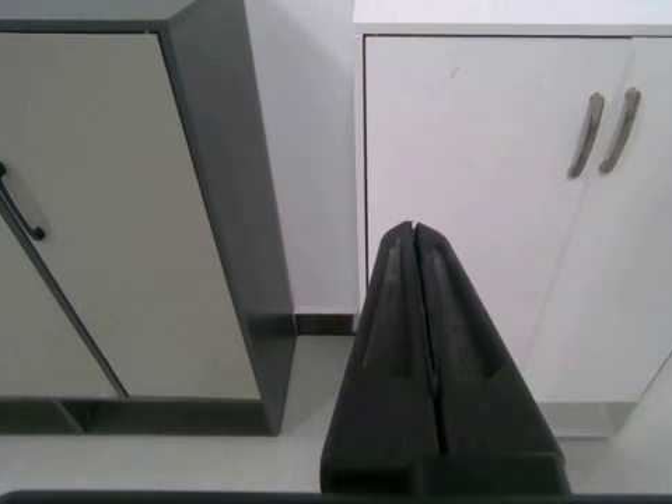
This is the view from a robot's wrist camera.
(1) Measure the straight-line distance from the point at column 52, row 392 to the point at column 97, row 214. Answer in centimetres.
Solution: 43.5 cm
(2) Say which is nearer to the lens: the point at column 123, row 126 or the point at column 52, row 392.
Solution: the point at column 123, row 126
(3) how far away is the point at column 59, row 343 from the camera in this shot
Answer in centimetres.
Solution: 73.8 cm
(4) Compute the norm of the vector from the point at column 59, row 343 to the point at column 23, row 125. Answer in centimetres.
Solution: 37.4 cm
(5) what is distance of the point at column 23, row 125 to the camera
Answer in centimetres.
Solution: 50.4 cm
